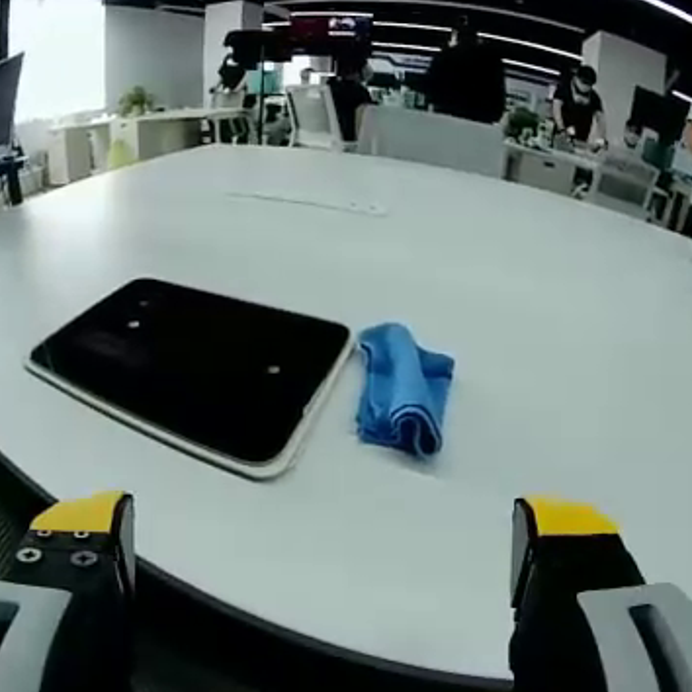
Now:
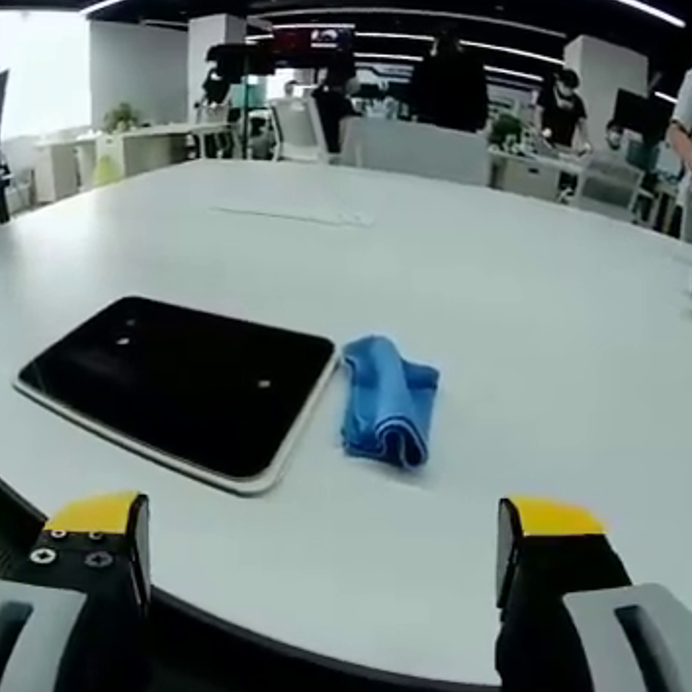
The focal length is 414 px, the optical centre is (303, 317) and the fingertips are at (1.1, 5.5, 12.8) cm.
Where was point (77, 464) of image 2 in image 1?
[87, 445]
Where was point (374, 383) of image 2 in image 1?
[389, 370]
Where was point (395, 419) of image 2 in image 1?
[411, 407]
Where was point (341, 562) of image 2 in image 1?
[352, 549]
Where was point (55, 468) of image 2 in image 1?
[65, 449]
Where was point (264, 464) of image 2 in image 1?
[277, 449]
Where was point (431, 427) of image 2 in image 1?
[445, 415]
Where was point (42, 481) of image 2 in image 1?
[50, 463]
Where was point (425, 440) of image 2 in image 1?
[439, 429]
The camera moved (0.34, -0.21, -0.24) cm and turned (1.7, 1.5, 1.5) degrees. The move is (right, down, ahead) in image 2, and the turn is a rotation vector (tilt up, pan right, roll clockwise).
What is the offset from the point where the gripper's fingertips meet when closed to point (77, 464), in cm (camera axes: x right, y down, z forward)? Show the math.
Match in image 1: (87, 445)
Lens distortion: too large to triangulate
Estimated depth: about 21.5 cm
Right of the camera: about -13.9 cm
Down from the camera: about 9.0 cm
From the fingertips = (right, down, depth) - fingertips = (-13.9, 9.0, 21.5) - (1.1, 5.5, 12.8) = (-15.0, 3.5, 8.7) cm
If I closed now, would that point be between the fingertips? no
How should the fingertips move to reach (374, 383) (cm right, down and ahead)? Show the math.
Match in image 1: (389, 370)
Lens distortion: small
Corrected for the turn = (389, 370) rotated by (-1.7, -1.5, -1.5) degrees = (380, 380)
Disparity in x = 380 - 374 = 6 px, too small to triangulate
Estimated depth: about 25.9 cm
Right of the camera = (x - centre x) * depth / focal length = (374 - 303) * 25.9 / 414 = 4.4 cm
Down from the camera = (y - centre y) * depth / focal length = (383 - 317) * 25.9 / 414 = 4.1 cm
From the fingertips = (right, down, depth) - fingertips = (4.4, 4.1, 25.9) - (1.1, 5.5, 12.8) = (3.3, -1.4, 13.1) cm
If I closed now, would that point be between the fingertips? no
